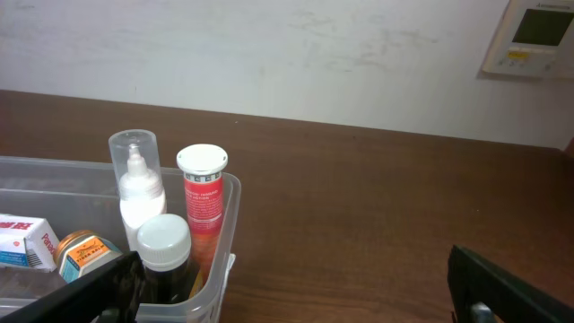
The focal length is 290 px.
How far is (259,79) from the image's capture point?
60.1 centimetres

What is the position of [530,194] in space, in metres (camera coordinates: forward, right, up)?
(0.456, 0.389, -0.053)

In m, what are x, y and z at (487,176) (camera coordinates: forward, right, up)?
(0.491, 0.346, -0.027)

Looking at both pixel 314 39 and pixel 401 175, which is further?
pixel 314 39

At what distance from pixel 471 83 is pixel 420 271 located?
0.442 metres

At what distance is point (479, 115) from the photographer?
23.73 inches

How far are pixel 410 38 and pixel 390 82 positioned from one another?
0.088 meters

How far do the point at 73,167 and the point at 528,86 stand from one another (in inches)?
29.49

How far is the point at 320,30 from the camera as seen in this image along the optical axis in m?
0.550

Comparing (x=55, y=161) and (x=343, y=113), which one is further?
(x=343, y=113)

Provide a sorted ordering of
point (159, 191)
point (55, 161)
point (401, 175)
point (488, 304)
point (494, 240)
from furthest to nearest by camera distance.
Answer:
1. point (401, 175)
2. point (494, 240)
3. point (55, 161)
4. point (159, 191)
5. point (488, 304)

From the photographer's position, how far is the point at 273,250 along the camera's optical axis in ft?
1.035

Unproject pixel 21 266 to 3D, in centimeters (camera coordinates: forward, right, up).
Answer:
(25.2, -23.0, -9.2)

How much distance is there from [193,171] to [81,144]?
0.389 metres

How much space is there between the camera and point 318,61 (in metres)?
0.576

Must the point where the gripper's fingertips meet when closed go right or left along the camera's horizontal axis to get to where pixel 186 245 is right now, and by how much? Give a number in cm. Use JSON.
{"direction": "left", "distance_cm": 5.9}

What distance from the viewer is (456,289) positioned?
0.267 feet

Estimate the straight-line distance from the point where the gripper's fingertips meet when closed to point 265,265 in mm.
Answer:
217

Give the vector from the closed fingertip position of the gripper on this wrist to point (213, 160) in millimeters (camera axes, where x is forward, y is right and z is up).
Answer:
(106, -49, 35)

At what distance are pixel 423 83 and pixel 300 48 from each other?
10.16 inches

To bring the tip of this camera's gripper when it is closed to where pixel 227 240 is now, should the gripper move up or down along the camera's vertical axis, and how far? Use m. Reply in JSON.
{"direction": "down", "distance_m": 0.021}

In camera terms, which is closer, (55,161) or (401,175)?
(55,161)

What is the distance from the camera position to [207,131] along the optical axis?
546 millimetres

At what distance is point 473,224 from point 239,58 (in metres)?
0.490

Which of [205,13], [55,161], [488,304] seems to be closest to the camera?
[488,304]

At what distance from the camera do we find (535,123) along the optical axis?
0.601m

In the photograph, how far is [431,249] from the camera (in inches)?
13.19
